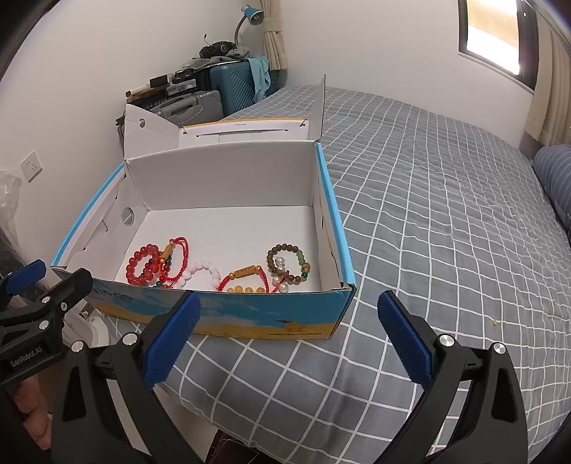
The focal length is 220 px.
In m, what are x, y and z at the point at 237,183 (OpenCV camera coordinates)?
(-0.087, -0.081, 0.343)

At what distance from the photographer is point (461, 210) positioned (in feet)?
1.26

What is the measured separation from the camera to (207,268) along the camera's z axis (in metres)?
0.29

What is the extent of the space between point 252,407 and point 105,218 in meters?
0.33

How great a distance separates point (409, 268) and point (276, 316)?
0.697 feet

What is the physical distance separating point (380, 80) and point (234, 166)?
1.07 metres

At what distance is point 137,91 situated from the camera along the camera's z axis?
0.60 metres

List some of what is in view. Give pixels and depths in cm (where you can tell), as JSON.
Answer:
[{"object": "teal suitcase", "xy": [237, 87], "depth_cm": 86.8}, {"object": "blue gooseneck lamp", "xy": [251, 15]}, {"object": "blue striped pillow", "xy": [555, 178]}, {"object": "window", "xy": [496, 34]}, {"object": "bed", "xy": [445, 221], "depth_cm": 35.4}]

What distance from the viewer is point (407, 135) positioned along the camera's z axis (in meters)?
0.70

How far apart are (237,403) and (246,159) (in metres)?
0.32

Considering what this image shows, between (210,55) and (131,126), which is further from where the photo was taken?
(210,55)

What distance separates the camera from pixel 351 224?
0.34m

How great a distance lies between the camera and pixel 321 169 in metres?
0.25

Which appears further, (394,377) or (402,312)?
(394,377)

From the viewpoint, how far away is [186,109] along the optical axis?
28.41 inches

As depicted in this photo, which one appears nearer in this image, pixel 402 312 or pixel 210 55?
pixel 402 312

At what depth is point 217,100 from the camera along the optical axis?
83.1 cm

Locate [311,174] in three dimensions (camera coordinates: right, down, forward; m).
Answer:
(0.031, -0.090, 0.333)
